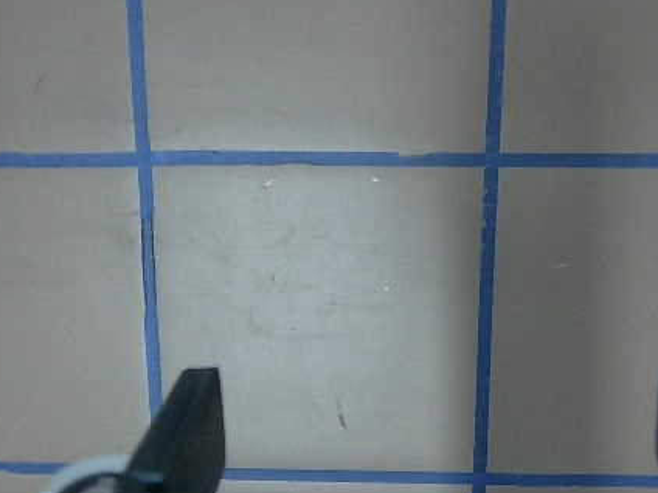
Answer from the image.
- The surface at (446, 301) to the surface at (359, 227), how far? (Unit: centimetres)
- ~8.1 cm.
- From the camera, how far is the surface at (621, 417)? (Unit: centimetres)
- ~51.8 cm.
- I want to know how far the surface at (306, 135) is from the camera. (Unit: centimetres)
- ~49.0 cm.
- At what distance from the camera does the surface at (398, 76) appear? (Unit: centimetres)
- ~47.4 cm.
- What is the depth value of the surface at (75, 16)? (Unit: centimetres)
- ~48.6 cm.
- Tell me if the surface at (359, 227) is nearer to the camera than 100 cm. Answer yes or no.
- Yes.
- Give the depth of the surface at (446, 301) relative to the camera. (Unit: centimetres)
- ~50.9 cm.
